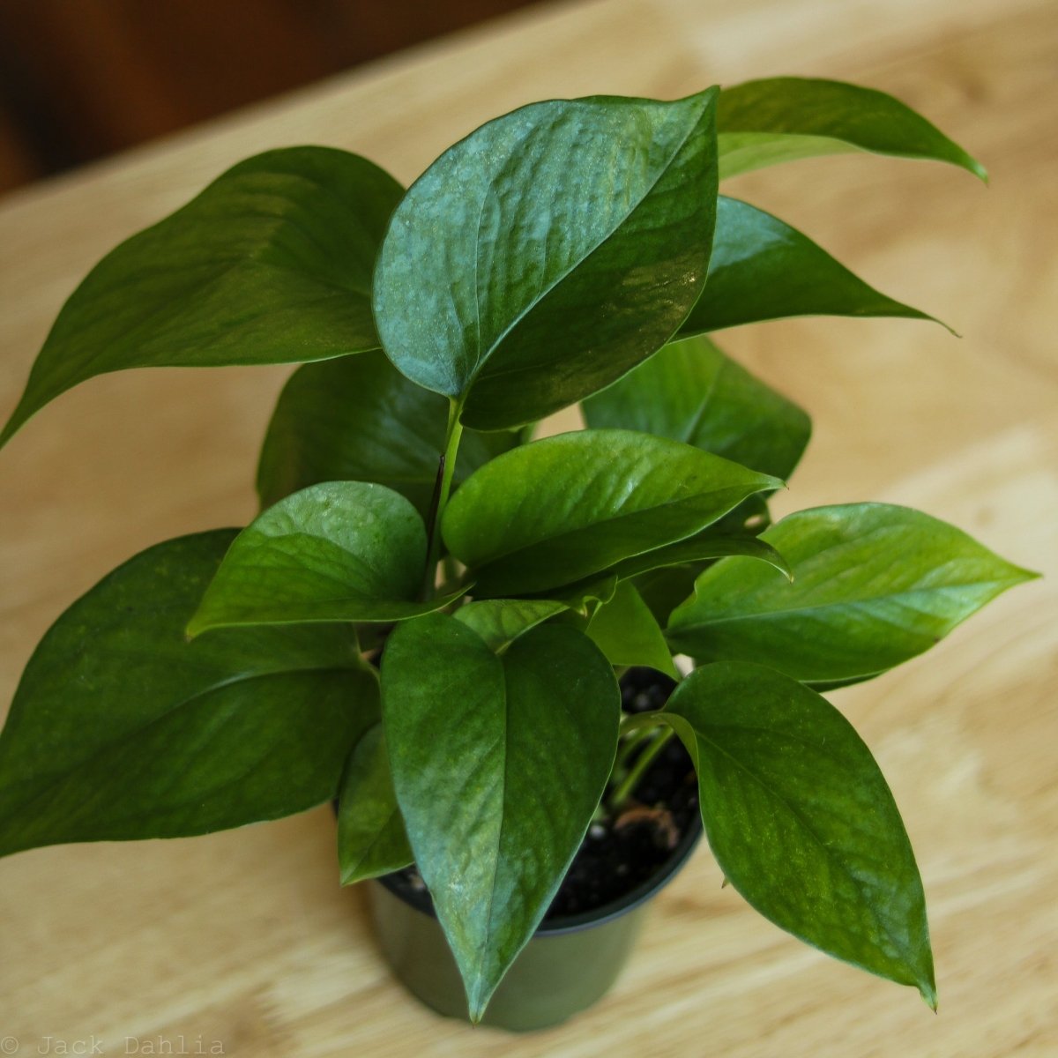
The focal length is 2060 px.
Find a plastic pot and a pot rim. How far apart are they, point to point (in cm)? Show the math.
Plastic pot: at (540, 964), depth ≈ 62.5 cm
Pot rim: at (582, 916), depth ≈ 60.0 cm
Gap in the image plane ≈ 2.3 cm
Depth gap = 62.5 − 60.0 = 2.5 cm
Straight-line distance = √(gap in the image plane² + depth gap²) = √(2.3² + 2.5²) = 3.4 cm
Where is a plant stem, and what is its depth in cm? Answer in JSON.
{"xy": [441, 498], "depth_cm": 54.9}
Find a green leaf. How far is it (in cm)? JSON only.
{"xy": [496, 776], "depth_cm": 49.9}
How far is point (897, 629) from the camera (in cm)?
58.1
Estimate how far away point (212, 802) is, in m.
0.533
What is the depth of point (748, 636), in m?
0.583
